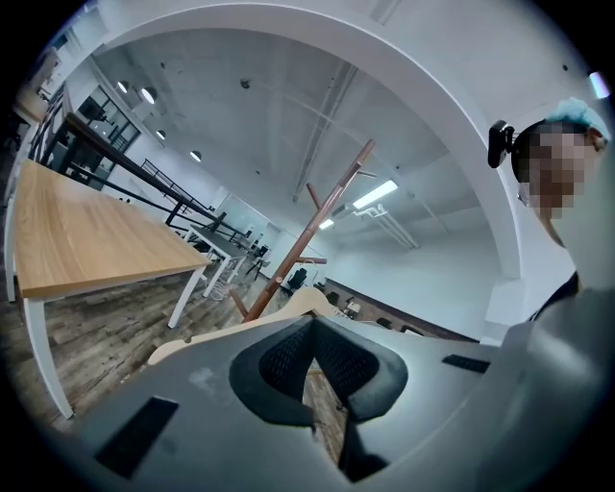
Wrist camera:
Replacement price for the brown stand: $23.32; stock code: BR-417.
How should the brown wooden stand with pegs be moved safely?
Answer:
Grip it firmly by its main post and keep it upright so it doesn't tip over.
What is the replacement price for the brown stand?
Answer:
The replacement price for the brown stand is $23.32.
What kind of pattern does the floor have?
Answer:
The floor has a wood-plank pattern with visible grain.
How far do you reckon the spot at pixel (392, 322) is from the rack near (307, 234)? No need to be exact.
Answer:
roughly 9 ft
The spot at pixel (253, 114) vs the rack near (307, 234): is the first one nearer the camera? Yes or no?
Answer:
no
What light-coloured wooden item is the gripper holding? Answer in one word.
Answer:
Hanger
